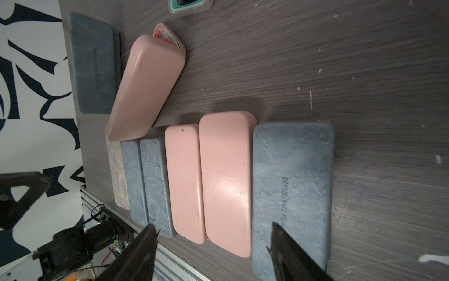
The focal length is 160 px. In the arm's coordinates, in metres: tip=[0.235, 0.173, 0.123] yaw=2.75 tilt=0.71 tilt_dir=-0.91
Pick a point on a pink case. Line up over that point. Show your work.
Pink case: pixel (226, 129)
Spot straight below the gripper: (265, 187)
Offset right in the picture ≈ -0.047 m
Offset up in the picture ≈ 0.051 m
Picture right, in the arm's axes = (cos(yaw), sin(yaw)) = (cos(2.75), sin(2.75)) = (-0.924, 0.382)
Picture up, in the arm's axes = (-sin(yaw), cos(yaw)) = (-0.382, -0.924)
Move = offset right * picture right + offset up * picture up = -0.047 * (-0.924, 0.382) + 0.051 * (-0.382, -0.924) = (0.024, -0.065) m
New position = tip + move = (0.235, 0.173) + (0.024, -0.065) = (0.259, 0.108) m
Distance to move = sqrt(0.024^2 + (-0.065)^2) = 0.069 m
Lined up to begin with (within 0.02 m)? 0.069 >= 0.02, so no
